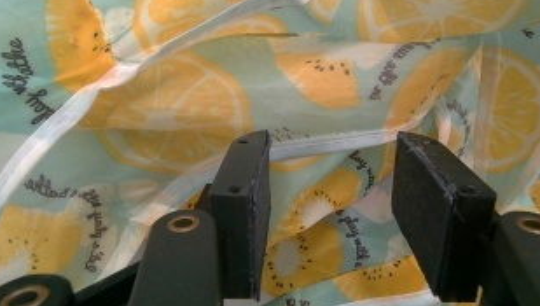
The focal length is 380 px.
- From where the camera stands, is the surface at (233, 219) or the surface at (394, 18) closer? Answer in a sentence.
- The surface at (233, 219) is in front.
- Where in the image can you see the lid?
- I can't find the lid in this picture.
- Which is the more faraway one, the surface at (275, 168) or the surface at (214, 240)? Answer in a sentence.
- The surface at (275, 168) is the farther one.
